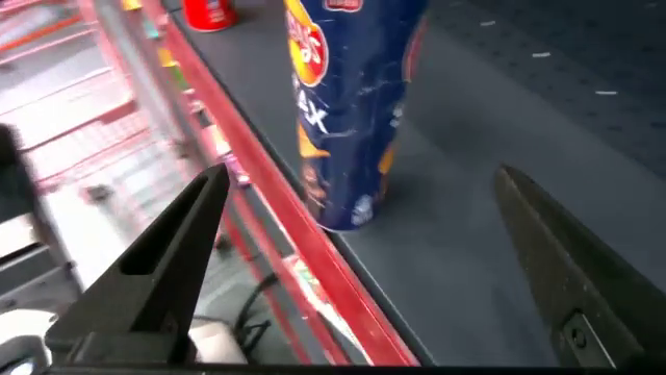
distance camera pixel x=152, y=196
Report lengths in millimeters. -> 1300 millimeters.
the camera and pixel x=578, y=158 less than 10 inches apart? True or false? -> False
